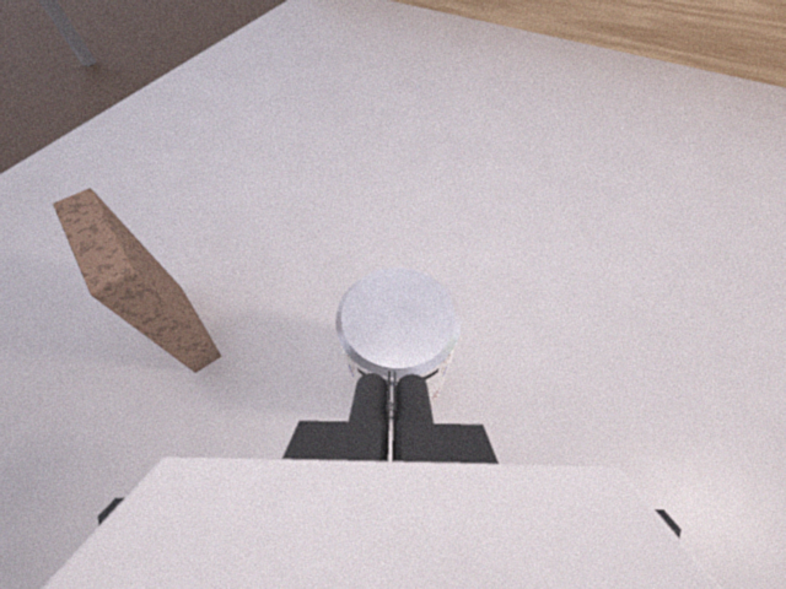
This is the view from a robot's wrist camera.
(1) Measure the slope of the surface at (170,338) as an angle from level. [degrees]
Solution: 90
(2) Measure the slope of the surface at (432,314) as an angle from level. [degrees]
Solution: 0
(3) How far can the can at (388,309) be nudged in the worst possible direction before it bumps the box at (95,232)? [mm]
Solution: 116
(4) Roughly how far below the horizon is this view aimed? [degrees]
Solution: 58
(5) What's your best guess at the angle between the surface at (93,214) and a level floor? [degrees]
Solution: 1
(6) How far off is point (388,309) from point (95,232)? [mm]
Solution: 189
